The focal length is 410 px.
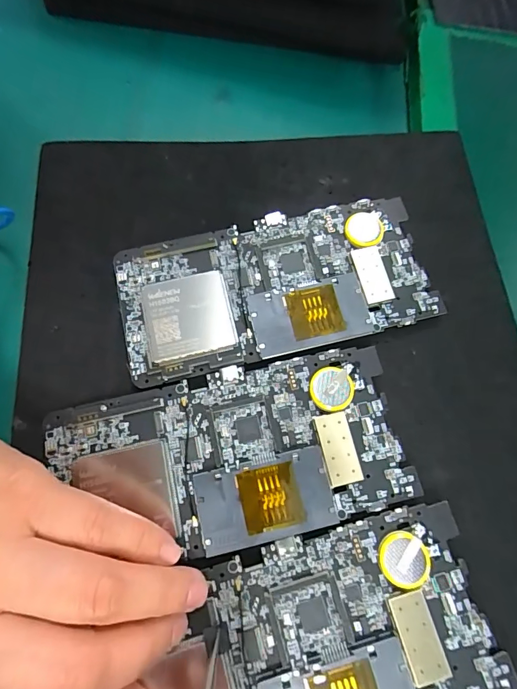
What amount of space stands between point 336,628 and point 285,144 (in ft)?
0.792

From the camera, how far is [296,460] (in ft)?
0.594

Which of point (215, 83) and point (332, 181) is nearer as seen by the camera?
point (332, 181)

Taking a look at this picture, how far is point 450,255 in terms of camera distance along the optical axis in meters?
0.218

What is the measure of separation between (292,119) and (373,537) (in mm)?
263

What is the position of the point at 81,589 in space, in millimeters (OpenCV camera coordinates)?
(-55, 76, 129)

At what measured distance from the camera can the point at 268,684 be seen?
16.2 centimetres

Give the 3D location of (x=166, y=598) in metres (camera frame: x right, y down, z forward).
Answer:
(-0.032, 0.089, 0.148)

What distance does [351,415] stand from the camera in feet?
0.619

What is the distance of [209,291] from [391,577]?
0.148 metres

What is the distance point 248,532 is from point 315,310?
103 mm

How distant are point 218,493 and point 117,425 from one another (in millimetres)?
55

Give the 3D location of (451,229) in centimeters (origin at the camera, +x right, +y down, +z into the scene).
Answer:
(10.7, -6.4, 22.4)

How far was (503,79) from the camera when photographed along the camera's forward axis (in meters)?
0.305

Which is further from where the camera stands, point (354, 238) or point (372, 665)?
point (354, 238)

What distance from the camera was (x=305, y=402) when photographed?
0.625 feet

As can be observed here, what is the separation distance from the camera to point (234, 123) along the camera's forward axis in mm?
279

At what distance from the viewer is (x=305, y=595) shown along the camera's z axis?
0.172 meters

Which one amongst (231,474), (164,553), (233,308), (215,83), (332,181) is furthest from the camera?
(215,83)

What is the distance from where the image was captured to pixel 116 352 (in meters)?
0.200

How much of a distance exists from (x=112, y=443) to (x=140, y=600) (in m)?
0.065

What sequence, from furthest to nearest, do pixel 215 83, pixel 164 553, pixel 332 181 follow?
pixel 215 83 → pixel 332 181 → pixel 164 553
